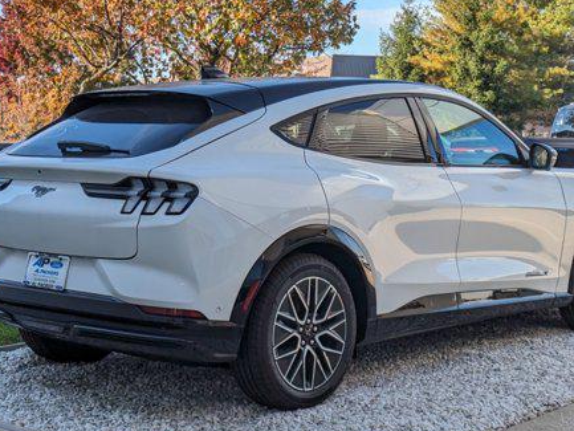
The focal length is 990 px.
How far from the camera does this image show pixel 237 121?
488cm

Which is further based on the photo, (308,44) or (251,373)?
(308,44)

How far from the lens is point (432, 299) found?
561 cm

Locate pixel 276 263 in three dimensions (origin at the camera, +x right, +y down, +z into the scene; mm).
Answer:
(-51, 228, 4715)

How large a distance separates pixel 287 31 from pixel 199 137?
67.6ft

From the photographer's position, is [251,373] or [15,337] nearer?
[251,373]

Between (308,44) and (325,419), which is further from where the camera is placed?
(308,44)

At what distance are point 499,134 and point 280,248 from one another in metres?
2.41

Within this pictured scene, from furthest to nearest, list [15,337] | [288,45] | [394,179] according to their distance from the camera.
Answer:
1. [288,45]
2. [15,337]
3. [394,179]

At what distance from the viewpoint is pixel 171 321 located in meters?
4.44

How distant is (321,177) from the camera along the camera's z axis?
5009mm

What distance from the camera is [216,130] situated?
15.7 ft

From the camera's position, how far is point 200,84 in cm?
533

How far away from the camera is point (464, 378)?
5.60 metres

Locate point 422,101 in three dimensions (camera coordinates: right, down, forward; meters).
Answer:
(0.81, -0.69, 5.95)

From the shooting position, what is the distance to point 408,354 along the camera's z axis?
6.20 m

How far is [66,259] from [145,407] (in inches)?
34.1

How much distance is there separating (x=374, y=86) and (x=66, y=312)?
2186 mm

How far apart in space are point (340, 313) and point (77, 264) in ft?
4.39

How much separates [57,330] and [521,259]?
307 cm

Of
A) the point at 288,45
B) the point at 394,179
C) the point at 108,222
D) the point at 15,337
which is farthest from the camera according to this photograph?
the point at 288,45

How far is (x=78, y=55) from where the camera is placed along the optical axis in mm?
26008

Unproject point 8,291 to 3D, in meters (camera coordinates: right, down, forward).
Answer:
(-1.41, 0.38, 4.98)
